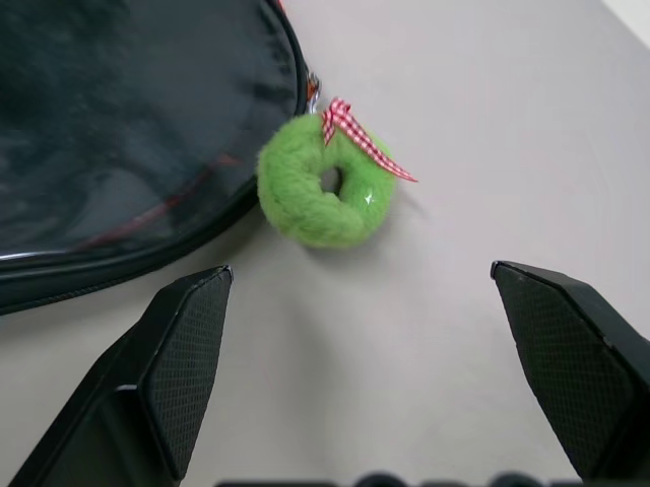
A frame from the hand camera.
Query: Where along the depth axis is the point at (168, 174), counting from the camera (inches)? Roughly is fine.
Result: ~6 in
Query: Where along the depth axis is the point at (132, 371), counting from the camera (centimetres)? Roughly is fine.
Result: ~6 cm
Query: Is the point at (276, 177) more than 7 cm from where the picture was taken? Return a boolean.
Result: True
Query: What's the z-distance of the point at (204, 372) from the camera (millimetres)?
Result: ~82 mm
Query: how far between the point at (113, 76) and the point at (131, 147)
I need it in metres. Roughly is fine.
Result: ~0.04 m
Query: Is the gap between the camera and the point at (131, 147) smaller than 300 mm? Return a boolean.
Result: True
